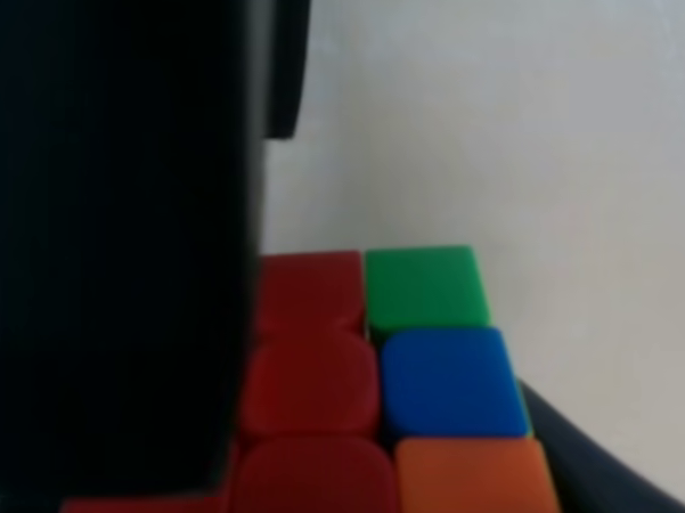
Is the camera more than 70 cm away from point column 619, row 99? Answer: No.
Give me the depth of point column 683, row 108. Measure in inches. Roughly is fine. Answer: 21 in.
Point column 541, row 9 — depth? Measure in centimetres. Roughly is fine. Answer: 53 cm.
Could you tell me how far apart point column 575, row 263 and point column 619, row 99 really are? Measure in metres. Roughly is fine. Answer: 0.15 m.
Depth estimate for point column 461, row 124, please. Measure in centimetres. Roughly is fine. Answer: 47 cm.
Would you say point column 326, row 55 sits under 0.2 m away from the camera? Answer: No.
